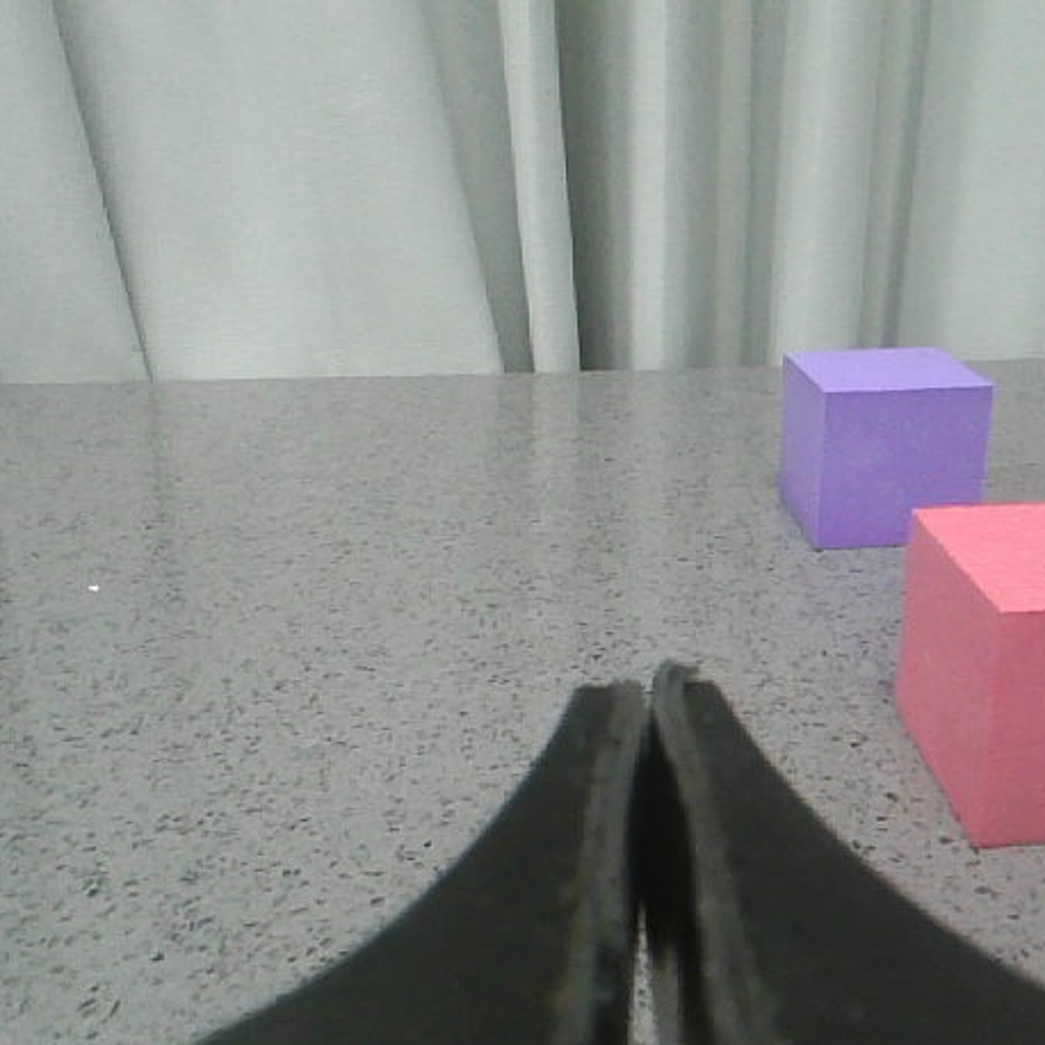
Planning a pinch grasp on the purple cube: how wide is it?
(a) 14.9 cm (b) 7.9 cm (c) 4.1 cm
b
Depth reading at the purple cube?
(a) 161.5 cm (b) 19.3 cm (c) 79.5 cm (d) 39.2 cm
d
